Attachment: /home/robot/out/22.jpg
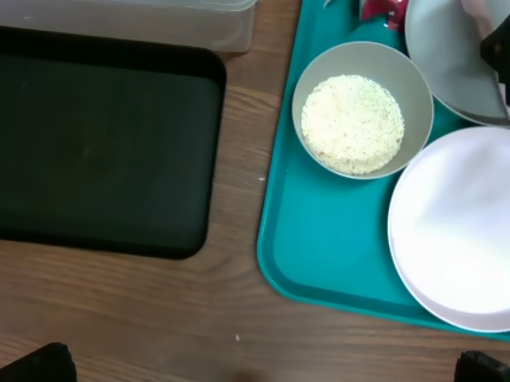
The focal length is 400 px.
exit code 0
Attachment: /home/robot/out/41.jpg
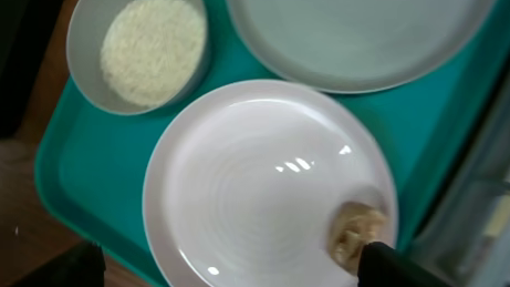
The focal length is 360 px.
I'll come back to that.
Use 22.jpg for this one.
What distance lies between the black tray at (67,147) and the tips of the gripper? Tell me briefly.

Close to 363 mm.

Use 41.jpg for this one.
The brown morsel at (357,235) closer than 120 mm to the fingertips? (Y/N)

N.

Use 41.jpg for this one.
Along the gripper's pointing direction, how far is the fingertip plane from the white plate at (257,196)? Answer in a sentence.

I'd say 161 mm.

